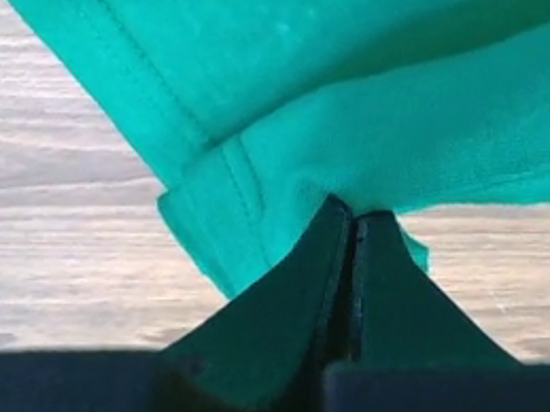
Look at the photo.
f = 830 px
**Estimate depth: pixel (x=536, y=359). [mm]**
about 252 mm

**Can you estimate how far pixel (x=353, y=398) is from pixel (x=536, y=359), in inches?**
about 9.2 in

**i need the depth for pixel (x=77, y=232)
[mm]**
about 262 mm

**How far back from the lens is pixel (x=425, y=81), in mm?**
about 182 mm

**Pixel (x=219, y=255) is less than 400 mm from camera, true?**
yes

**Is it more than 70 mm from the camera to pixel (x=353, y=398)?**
no

